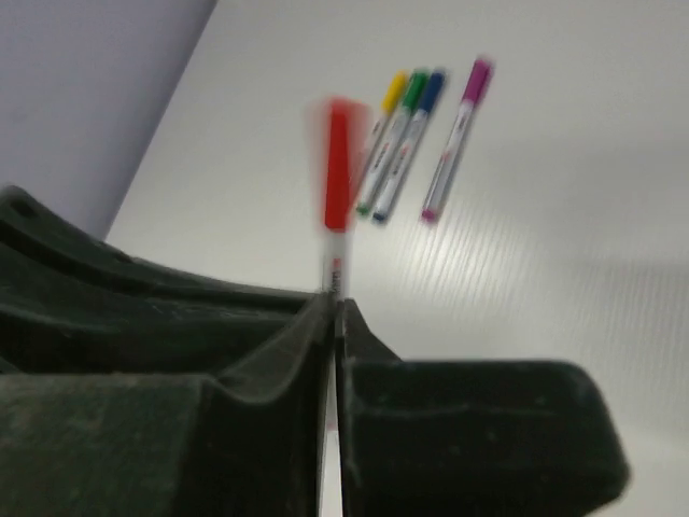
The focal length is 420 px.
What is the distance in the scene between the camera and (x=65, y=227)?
14.3 centimetres

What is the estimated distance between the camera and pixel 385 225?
34.3 centimetres

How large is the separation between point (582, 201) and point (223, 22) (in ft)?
2.02

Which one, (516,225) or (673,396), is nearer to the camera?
(673,396)

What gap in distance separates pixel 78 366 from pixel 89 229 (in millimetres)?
618

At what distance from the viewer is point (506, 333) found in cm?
26.3

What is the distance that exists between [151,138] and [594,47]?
2.139ft

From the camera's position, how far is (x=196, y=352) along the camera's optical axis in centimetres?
14.2

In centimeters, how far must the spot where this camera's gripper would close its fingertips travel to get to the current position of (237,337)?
3.8

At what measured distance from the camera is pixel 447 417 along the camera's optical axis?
0.105ft

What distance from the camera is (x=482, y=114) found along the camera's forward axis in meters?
0.33

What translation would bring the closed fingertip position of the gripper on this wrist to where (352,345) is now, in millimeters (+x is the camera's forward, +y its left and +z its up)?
(-51, -3, -4)

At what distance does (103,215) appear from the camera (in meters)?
0.66

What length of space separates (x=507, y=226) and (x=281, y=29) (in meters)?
0.43

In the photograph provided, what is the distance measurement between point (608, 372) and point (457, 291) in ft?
0.33

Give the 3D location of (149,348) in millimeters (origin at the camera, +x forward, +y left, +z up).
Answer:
(135, 65, -30)

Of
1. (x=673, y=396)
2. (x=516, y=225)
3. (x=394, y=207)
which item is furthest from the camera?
(x=394, y=207)

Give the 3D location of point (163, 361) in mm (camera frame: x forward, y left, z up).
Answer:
(139, 63, -35)

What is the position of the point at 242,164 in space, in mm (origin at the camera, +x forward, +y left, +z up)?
(487, 127, 105)

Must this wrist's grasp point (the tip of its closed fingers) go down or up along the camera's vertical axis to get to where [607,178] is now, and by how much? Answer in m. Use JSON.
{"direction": "up", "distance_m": 0.065}

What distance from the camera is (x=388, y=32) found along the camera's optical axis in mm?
426

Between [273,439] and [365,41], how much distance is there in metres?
0.46

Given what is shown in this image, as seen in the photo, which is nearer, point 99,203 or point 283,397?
point 283,397

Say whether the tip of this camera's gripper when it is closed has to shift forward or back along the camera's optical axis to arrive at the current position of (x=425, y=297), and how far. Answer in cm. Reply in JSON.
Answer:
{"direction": "forward", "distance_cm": 15.2}

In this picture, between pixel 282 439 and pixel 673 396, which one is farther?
pixel 673 396

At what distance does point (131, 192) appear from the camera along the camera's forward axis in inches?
24.53

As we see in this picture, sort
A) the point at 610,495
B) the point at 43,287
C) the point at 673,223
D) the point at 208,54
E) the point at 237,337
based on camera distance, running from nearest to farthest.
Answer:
the point at 610,495 → the point at 43,287 → the point at 237,337 → the point at 673,223 → the point at 208,54
